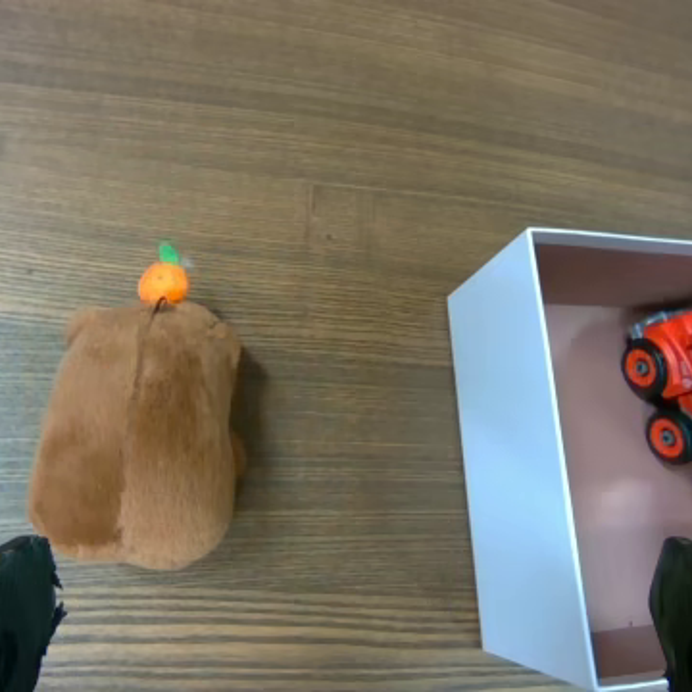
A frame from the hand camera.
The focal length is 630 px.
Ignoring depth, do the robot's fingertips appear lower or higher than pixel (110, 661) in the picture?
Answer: Higher.
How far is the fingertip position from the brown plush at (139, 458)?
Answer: About 140 millimeters.
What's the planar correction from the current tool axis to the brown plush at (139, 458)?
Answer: Left 74 millimeters / down 56 millimeters.
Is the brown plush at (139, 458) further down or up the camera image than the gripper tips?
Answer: Up.
